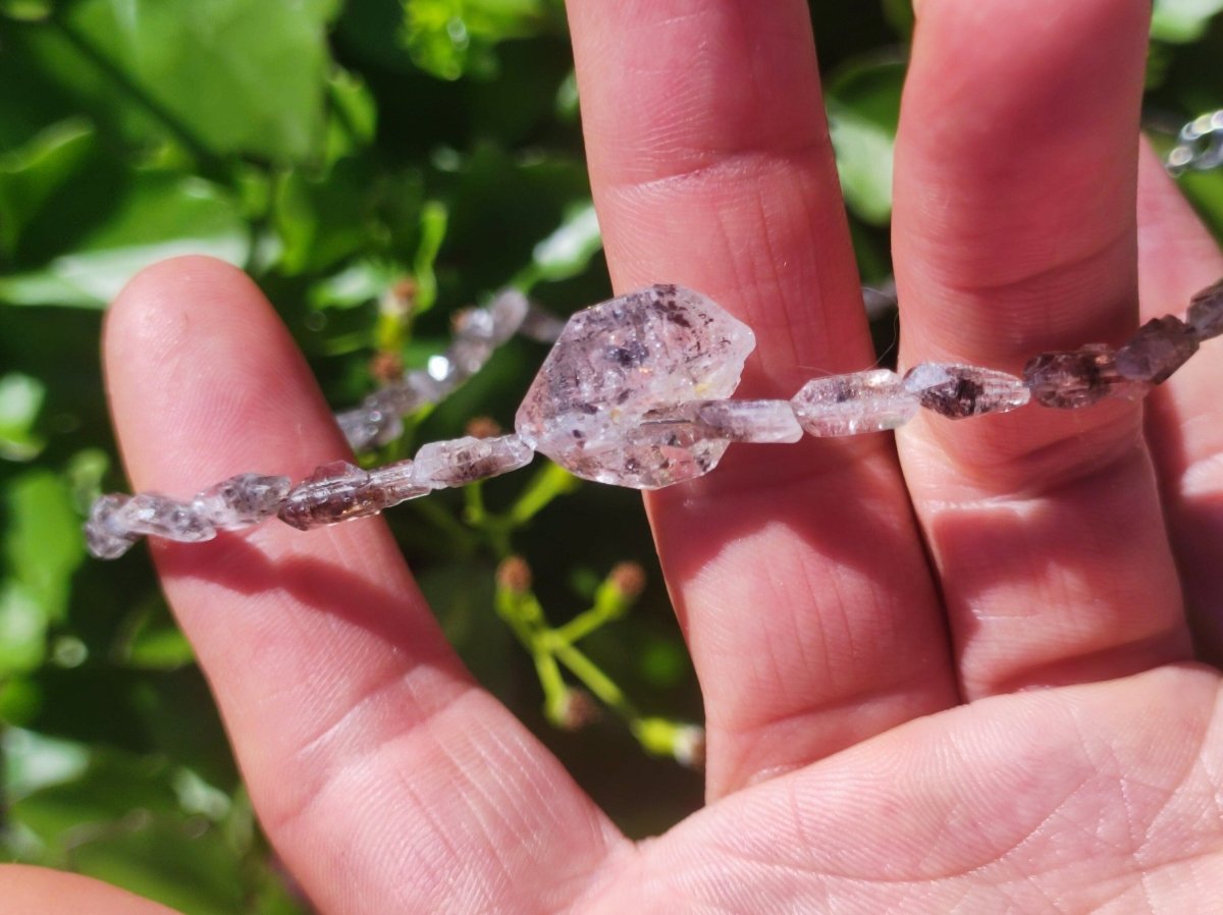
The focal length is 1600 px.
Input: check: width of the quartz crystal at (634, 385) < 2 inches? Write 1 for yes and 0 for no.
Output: 1
